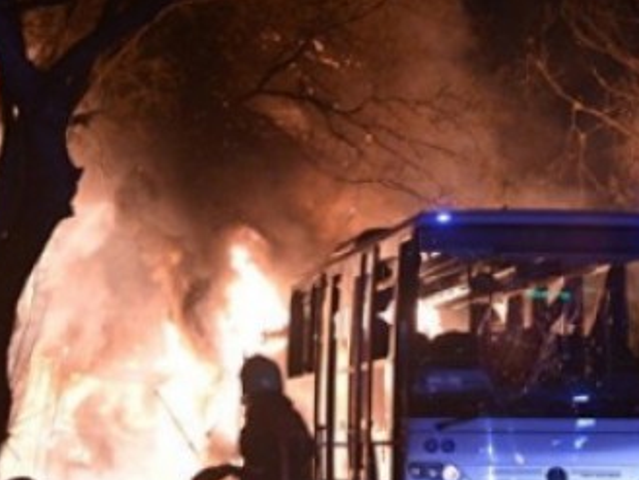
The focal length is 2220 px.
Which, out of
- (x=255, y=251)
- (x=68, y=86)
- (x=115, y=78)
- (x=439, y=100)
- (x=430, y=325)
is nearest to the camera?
(x=68, y=86)

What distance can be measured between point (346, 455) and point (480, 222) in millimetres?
4079

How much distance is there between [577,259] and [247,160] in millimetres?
18689

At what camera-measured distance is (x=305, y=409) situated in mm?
27986

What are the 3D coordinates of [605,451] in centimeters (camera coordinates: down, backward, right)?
(191, -1993, 258)

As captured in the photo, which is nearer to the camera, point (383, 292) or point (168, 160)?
point (383, 292)

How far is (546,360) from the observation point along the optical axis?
20199mm

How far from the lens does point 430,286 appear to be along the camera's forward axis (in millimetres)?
20487

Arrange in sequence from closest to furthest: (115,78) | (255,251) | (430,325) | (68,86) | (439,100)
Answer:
(68,86) → (430,325) → (115,78) → (439,100) → (255,251)

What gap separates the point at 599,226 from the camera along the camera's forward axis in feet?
67.1

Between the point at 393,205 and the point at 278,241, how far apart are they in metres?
3.04

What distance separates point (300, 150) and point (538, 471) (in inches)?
732

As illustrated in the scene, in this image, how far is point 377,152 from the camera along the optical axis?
34.6 metres

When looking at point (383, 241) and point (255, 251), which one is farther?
point (255, 251)

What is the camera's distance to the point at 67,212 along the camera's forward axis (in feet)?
47.4

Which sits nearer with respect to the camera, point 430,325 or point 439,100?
point 430,325

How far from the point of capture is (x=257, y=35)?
3062 cm

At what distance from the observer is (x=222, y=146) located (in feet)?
123

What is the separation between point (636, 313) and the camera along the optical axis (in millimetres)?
20271

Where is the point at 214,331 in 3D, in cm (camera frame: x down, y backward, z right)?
(168, -4085, -193)

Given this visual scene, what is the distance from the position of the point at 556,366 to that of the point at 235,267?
20.9 m

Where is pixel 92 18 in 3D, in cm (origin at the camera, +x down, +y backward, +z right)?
(-259, -2612, -266)

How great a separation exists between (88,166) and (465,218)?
17.0 m
